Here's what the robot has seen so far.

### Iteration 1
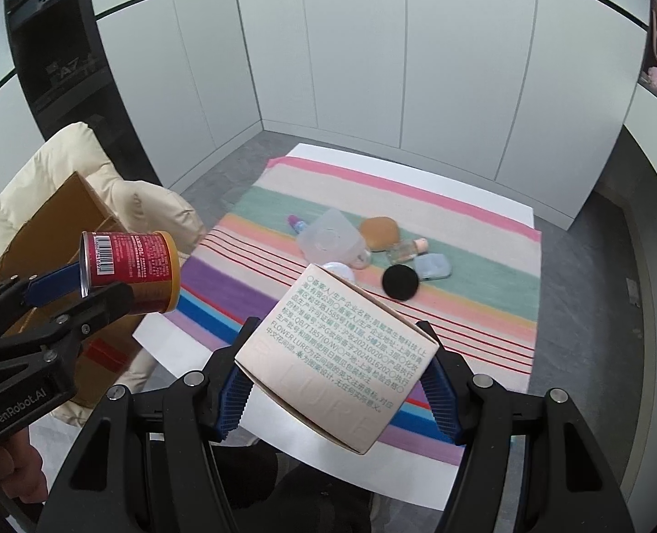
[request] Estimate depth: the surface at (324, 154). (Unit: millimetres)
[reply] ~583 mm
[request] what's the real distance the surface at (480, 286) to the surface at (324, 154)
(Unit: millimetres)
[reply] ~421 mm
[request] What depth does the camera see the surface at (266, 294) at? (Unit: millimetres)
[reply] ~393 mm

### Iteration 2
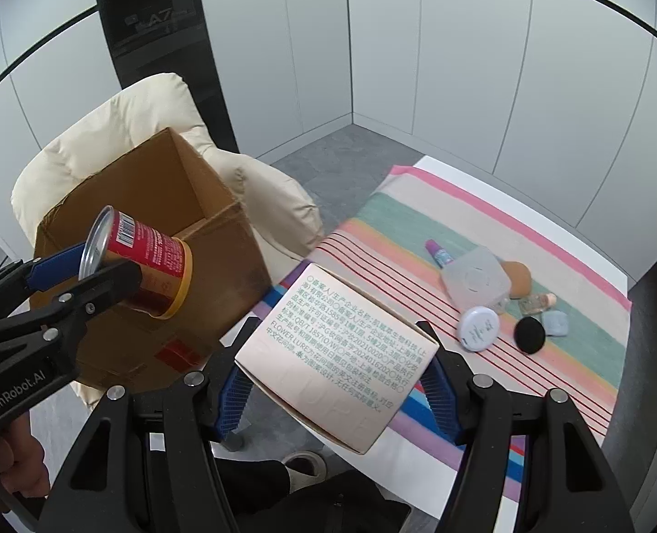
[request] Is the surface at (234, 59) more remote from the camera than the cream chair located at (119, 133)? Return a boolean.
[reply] true
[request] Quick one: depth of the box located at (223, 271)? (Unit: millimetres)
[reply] ~298 mm
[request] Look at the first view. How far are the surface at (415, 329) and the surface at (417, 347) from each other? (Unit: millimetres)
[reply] ~6 mm
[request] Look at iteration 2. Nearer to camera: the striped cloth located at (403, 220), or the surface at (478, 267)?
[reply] the surface at (478, 267)
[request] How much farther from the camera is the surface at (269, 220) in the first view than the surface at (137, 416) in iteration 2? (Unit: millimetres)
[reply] 417 mm
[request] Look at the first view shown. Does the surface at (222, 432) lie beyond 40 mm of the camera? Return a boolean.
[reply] true
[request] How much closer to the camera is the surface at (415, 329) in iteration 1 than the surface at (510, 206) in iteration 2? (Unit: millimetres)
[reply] 371 mm
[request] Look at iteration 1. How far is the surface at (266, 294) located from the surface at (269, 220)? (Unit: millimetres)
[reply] ~148 mm
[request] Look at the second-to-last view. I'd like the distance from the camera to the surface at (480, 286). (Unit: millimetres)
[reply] ~369 mm
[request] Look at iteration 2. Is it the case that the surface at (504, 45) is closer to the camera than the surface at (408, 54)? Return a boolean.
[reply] true
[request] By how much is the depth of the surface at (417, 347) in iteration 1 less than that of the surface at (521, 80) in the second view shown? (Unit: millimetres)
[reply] 607 mm
